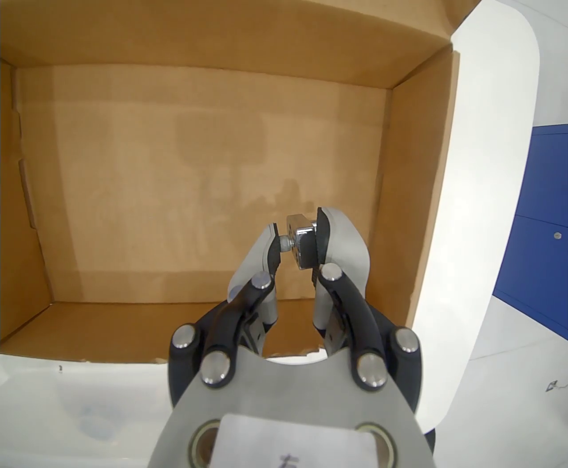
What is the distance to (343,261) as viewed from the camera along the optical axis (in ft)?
0.331

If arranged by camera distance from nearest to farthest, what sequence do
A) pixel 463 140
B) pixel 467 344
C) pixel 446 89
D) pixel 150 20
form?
pixel 150 20, pixel 446 89, pixel 463 140, pixel 467 344

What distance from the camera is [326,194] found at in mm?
194

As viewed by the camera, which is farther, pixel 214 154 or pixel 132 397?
pixel 132 397

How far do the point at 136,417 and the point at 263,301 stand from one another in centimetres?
31.1

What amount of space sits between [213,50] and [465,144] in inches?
9.51

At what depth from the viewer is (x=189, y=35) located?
12.1 centimetres

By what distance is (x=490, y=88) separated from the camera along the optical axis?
202mm

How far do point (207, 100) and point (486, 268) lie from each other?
352mm

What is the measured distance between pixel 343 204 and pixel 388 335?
13.9cm

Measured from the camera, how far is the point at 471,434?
1608 mm

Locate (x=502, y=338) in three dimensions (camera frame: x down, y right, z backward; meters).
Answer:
(0.780, 1.367, -1.333)

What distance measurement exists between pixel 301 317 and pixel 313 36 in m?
0.209

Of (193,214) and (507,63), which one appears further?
(507,63)

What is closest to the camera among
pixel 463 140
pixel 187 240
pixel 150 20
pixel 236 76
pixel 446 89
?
pixel 150 20

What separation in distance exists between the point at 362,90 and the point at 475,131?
130mm

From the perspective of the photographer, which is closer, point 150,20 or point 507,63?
point 150,20

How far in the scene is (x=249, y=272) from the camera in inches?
3.80

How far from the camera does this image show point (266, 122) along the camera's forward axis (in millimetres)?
171

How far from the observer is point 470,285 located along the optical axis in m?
0.257

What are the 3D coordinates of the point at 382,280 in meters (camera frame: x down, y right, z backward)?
(0.053, 0.079, -0.191)

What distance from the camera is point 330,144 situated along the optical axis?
0.604 ft

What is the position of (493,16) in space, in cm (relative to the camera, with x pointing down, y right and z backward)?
(-19.8, 19.0, -18.4)
